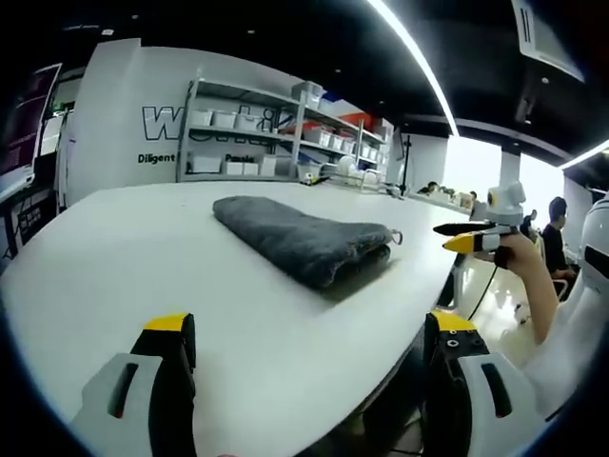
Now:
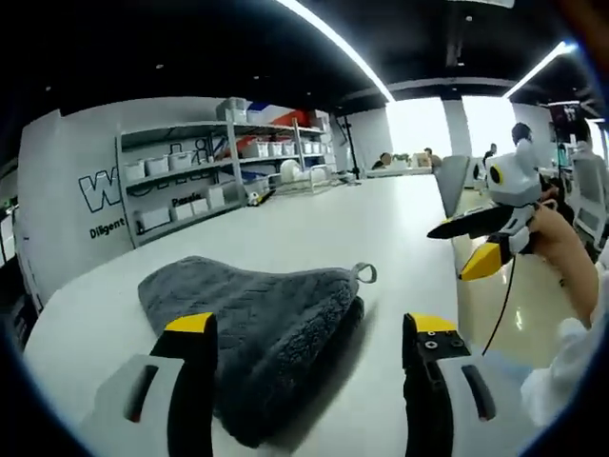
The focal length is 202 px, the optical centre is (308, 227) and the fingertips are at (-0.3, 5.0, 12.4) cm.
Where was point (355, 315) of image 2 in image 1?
[381, 252]
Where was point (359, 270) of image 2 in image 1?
[393, 233]
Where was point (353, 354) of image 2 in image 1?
[373, 275]
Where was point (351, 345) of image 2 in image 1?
[374, 269]
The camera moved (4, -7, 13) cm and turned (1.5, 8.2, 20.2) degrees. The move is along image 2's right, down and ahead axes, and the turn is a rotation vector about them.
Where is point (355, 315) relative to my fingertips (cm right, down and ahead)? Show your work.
Match in image 1: (381, 252)
Lens distortion: too large to triangulate
Estimated depth ≈ 17.4 cm
Right of the camera ≈ 4.4 cm
Down from the camera ≈ 8.3 cm
From the fingertips = (right, down, depth) - fingertips = (4.4, 8.3, 17.4) - (-0.3, 5.0, 12.4) = (4.7, 3.3, 5.0) cm
Would the fingertips close on that exact spot? no
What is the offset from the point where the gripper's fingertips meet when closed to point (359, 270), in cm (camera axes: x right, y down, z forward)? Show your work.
Match in image 1: (393, 233)
Lens distortion: too large to triangulate
Estimated depth ≈ 19.8 cm
Right of the camera ≈ 5.1 cm
Down from the camera ≈ 4.4 cm
From the fingertips = (right, down, depth) - fingertips = (5.1, 4.4, 19.8) - (-0.3, 5.0, 12.4) = (5.4, -0.6, 7.4) cm
Would the fingertips close on that exact spot? no
